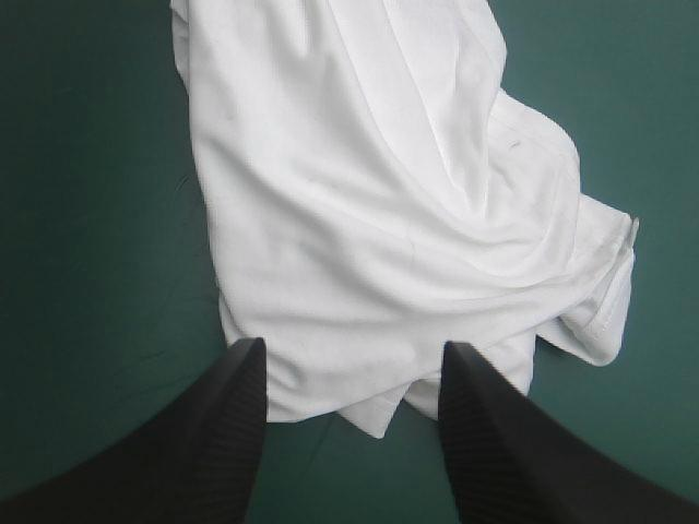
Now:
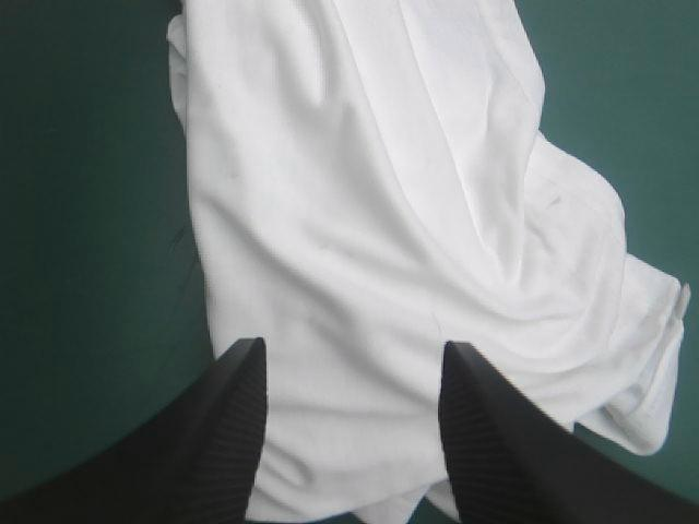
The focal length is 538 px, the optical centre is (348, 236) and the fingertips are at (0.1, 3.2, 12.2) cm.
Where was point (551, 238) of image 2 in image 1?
[512, 176]
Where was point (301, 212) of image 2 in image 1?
[291, 150]
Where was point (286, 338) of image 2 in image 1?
[280, 259]
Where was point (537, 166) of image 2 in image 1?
[499, 115]
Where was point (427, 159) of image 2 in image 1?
[401, 106]
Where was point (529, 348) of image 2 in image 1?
[493, 267]
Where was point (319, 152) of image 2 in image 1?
[305, 98]
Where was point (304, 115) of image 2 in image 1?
[292, 67]
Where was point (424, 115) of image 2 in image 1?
[398, 69]
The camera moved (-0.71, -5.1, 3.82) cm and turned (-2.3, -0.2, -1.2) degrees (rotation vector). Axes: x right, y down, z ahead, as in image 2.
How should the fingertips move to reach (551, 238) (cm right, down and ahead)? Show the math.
Match in image 1: (512, 176)
Lens distortion: small
With the camera's turn undone = (512, 176) rotated by (2.3, 0.2, 1.2) degrees = (516, 157)
Parallax in y = 157 − 238 = -81 px
Pixels from centre = 157 − 236 = -79 px
Depth = (focal length × move down − pixels from centre × move ahead) / parallax = (538 × (-5.1) − (-79) × 3.82) / (-81) = (-2743.8 − (-301.78)) / (-81) = -2442.02 / (-81) = 30.1 cm
Right of the camera ≈ 11.2 cm
Down from the camera ≈ 0.1 cm
Offset = (right, down, depth) − fingertips = (11.2, 0.1, 30.1) − (0.1, 3.2, 12.2) = (11.1, -3.1, 17.9) cm
Between the fingers? no
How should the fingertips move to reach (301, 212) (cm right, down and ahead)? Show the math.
Match in image 1: (291, 150)
Lens distortion: small
With the camera's turn undone = (291, 150) rotated by (2.3, 0.2, 1.2) degrees = (295, 127)
Parallax in y = 127 − 212 = -85 px
Pixels from centre = 127 − 236 = -109 px
Depth = (focal length × move down − pixels from centre × move ahead) / parallax = (538 × (-5.1) − (-109) × 3.82) / (-85) = (-2743.8 − (-416.38)) / (-85) = -2327.42 / (-85) = 27.4 cm
Right of the camera = (x − centre x) × depth / focal length = (301 − 348) × 27.4 / 538 = -2.4 cm
Down from the camera = (y − centre y) × depth / focal length = (212 − 236) × 27.4 / 538 = -1.2 cm
Offset = (right, down, depth) − fingertips = (-2.4, -1.2, 27.4) − (0.1, 3.2, 12.2) = (-2.5, -4.4, 15.2) cm
Between the fingers? no
